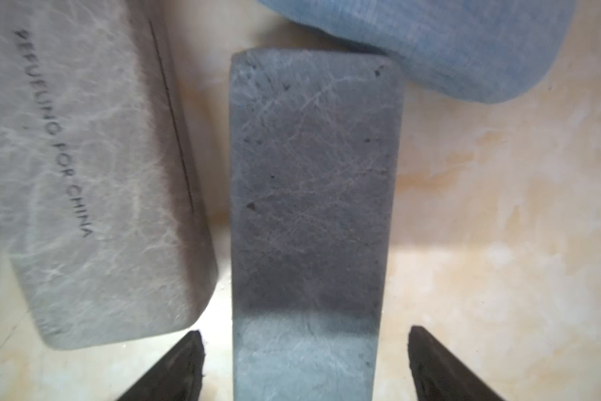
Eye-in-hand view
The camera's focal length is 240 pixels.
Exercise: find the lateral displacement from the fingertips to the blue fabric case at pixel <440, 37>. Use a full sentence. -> The lateral move that lines the hand up with the blue fabric case at pixel <440, 37> is 0.051 m right.
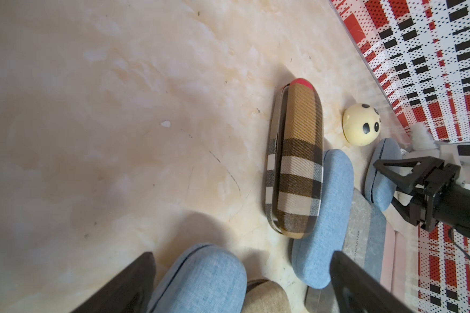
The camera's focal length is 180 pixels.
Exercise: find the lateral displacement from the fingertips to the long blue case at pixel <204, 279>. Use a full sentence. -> The lateral move that lines the hand up with the long blue case at pixel <204, 279> is 0.024 m left.
